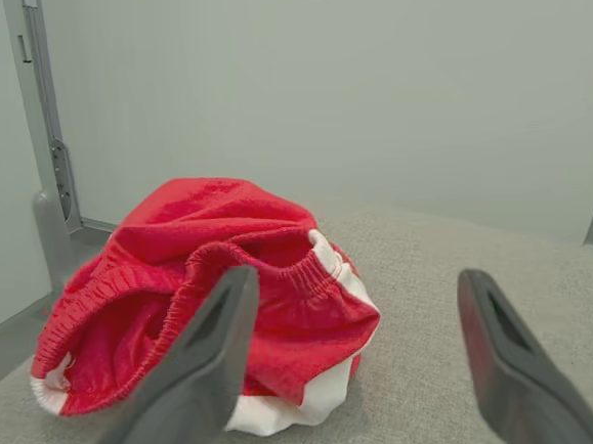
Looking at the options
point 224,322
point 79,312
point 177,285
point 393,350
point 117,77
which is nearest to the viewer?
point 224,322

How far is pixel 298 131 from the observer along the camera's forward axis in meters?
0.854

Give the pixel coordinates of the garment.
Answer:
(192, 299)

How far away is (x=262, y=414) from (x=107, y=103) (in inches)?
34.47

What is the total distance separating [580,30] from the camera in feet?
2.113

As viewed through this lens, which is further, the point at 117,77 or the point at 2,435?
the point at 117,77

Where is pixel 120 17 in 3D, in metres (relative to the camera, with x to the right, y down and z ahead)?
(-0.298, -0.348, 0.899)

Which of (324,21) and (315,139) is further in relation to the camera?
(315,139)

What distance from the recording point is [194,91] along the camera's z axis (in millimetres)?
901

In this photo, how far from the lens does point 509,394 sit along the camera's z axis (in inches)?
2.86

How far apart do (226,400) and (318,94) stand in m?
0.772

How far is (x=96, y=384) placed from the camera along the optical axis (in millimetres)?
253

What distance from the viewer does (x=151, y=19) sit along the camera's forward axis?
0.878 meters

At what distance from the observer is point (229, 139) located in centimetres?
91.0

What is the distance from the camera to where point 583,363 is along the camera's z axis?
29.1 cm

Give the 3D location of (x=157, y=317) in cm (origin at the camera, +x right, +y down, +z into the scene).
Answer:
(-7.3, 5.0, 26.7)

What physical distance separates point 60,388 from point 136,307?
0.052 m
